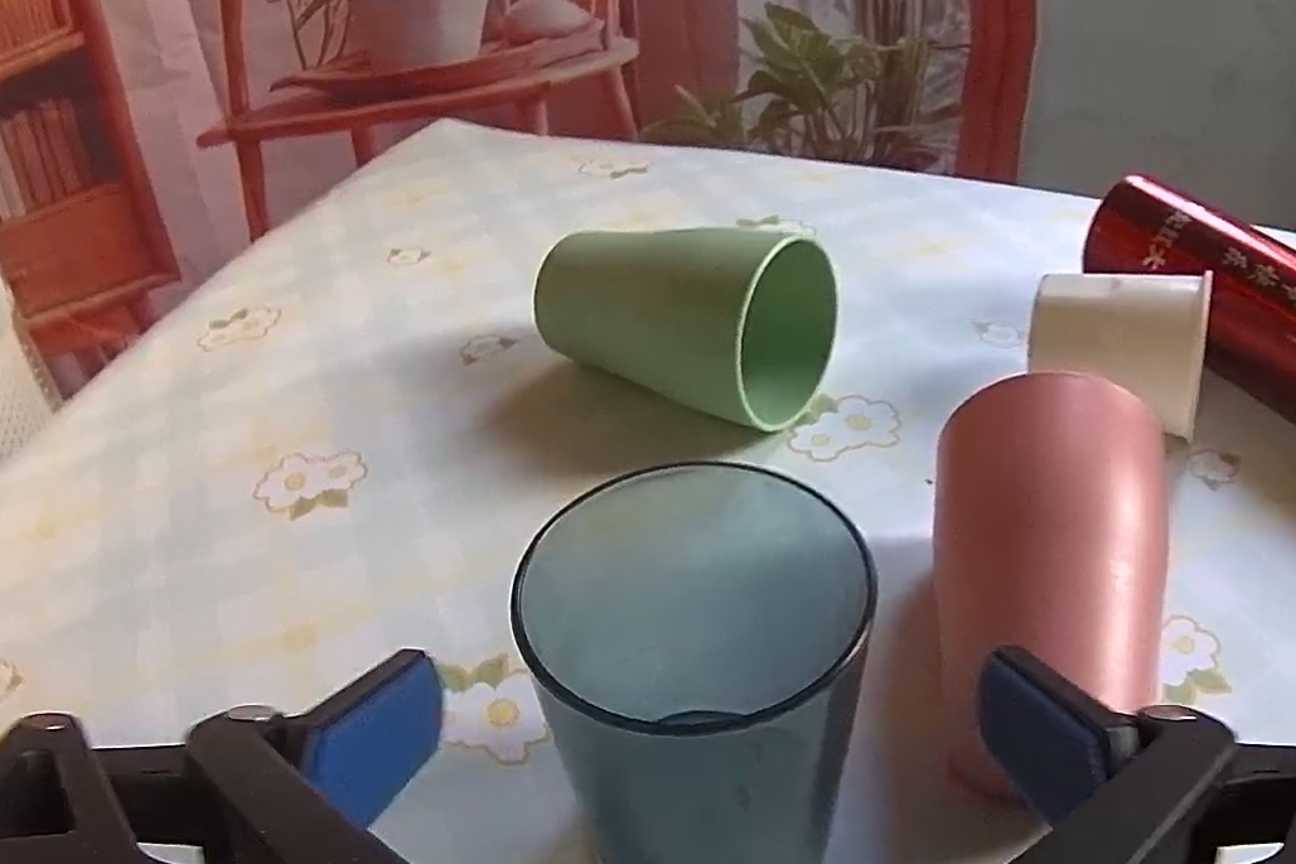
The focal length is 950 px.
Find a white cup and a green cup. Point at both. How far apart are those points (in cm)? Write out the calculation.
White cup: at (1122, 341), depth ≈ 31.0 cm
Green cup: at (694, 322), depth ≈ 31.6 cm
Gap across the image ≈ 15.1 cm
Depth gap = 31.6 − 31.0 = 0.6 cm
Straight-line distance = √(gap across the image² + depth gap²) = √(15.1² + 0.6²) = 15.1 cm
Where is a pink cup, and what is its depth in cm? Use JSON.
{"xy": [1053, 568], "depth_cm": 21.7}
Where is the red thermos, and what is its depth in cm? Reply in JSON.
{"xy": [1280, 328], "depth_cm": 31.7}
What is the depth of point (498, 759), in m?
0.24
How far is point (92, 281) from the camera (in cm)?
84.0
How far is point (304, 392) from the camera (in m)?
0.38
